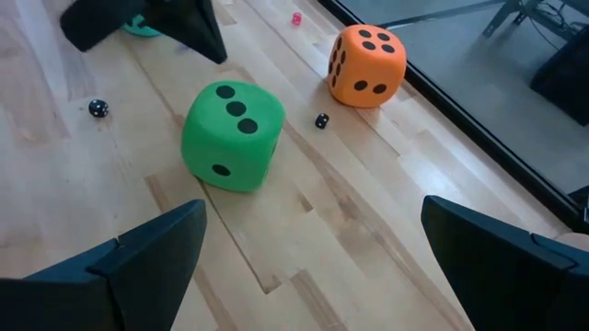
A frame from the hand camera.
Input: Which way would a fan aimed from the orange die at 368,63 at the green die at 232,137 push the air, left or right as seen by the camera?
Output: Left.
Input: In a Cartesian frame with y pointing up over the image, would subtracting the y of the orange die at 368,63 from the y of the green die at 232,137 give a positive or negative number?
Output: Negative.
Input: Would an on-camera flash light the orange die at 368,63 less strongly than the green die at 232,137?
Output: Yes.
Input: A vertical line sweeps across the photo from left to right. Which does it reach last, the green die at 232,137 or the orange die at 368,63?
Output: The orange die.
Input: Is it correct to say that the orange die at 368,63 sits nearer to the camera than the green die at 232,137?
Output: No.
